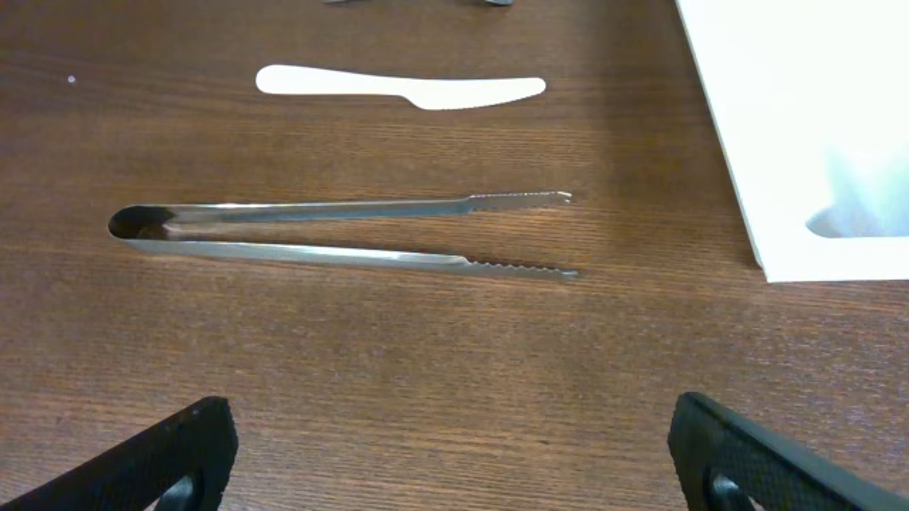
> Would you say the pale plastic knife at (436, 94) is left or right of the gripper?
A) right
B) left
B
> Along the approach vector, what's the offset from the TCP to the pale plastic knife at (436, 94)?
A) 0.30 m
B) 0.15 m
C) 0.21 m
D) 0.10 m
C
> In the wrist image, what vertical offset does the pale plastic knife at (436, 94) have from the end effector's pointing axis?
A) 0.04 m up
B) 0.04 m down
A
